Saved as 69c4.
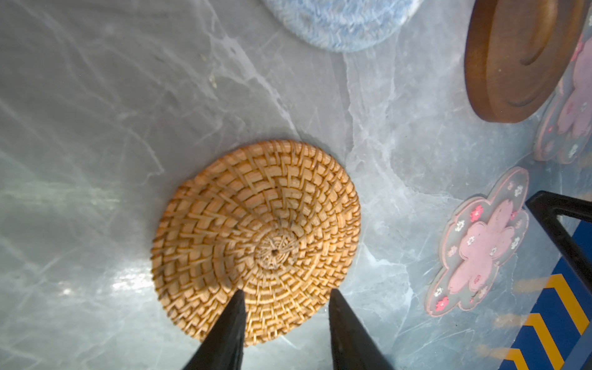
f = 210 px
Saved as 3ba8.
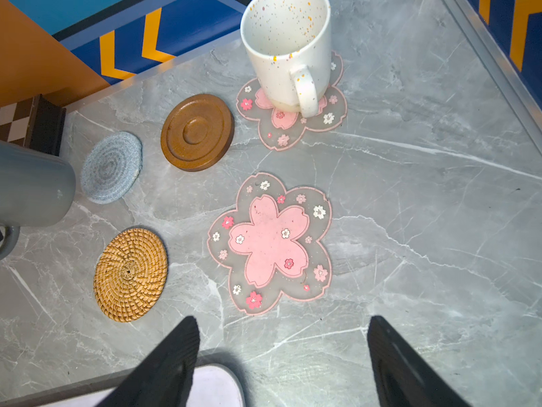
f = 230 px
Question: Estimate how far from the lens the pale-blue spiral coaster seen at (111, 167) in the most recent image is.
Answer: 14.0 inches

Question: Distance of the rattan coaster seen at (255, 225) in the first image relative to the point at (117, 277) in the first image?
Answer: 2.3 inches

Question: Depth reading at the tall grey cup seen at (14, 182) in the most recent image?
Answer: 9.1 inches

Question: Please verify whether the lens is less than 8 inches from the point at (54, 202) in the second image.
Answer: nope

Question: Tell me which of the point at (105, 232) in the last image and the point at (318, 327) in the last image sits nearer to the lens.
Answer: the point at (318, 327) in the last image

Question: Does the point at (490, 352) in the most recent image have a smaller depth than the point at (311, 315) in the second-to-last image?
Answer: nope

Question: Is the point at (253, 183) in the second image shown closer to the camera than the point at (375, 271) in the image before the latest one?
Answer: nope

